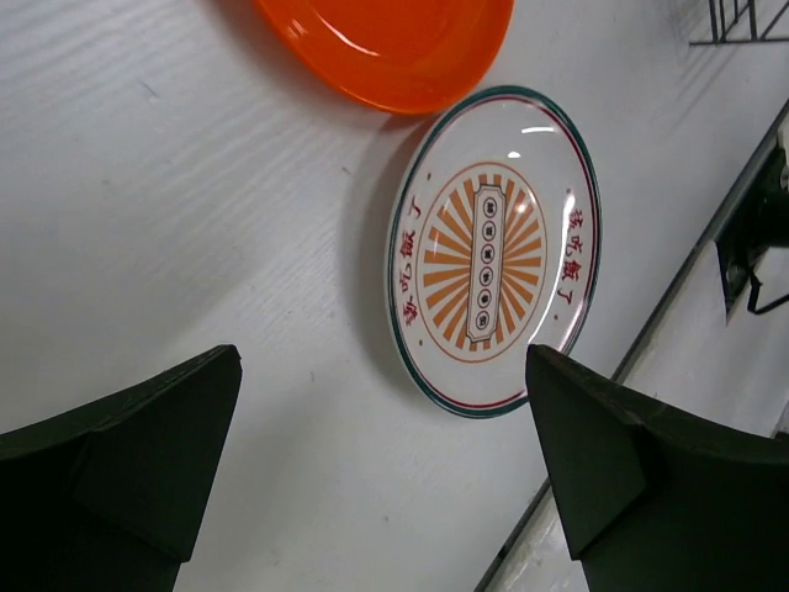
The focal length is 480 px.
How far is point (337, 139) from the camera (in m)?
0.203
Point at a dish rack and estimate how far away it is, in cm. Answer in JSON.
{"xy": [737, 21], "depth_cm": 43.7}
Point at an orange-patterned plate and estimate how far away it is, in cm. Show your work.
Pixel: (491, 255)
Edge pixels: (479, 418), (506, 87)
Apparent size = √((506 - 479)² + (418 - 87)²) = 332 px
Real size ≈ 17.6 cm
Distance from the camera = focal length × real size / apparent size = 480 × 17.6 / 332 = 25.4 cm
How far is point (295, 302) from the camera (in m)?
0.203
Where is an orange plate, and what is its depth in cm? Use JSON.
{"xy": [401, 56], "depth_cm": 20.8}
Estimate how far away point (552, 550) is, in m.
0.374
